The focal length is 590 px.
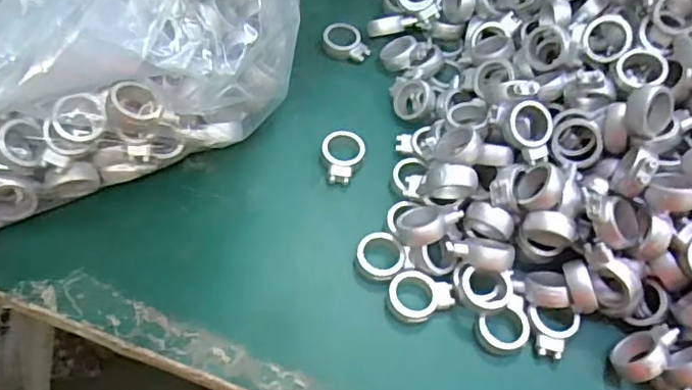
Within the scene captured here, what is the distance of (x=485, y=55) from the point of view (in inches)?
14.77

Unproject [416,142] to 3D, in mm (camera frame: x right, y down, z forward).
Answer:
(43, -32, 357)

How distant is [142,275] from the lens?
305 millimetres

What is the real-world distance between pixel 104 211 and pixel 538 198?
0.232 m

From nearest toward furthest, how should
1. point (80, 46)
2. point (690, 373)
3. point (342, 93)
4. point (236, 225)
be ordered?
point (80, 46)
point (690, 373)
point (236, 225)
point (342, 93)

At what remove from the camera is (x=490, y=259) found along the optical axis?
0.991 feet

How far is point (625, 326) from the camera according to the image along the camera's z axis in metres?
0.309

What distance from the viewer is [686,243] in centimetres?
28.6

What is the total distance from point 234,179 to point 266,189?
2.0cm

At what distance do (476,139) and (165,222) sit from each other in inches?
6.87

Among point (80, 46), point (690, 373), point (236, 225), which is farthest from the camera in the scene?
point (236, 225)

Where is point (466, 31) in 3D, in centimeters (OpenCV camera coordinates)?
(8.2, -11.1, 40.2)

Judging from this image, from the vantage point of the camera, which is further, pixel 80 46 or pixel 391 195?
pixel 391 195

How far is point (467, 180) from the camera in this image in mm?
306

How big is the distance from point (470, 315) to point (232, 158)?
0.161 m

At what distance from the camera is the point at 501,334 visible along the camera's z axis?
30.5 centimetres

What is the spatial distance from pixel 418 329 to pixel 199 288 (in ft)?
0.377

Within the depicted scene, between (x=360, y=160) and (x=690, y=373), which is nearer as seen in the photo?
(x=690, y=373)

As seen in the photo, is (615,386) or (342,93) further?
(342,93)

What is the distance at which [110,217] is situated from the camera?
1.059ft

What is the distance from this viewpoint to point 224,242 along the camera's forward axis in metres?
0.321

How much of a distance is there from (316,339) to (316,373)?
17 millimetres

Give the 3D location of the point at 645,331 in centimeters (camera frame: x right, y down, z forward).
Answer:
(15.1, 6.9, 29.9)
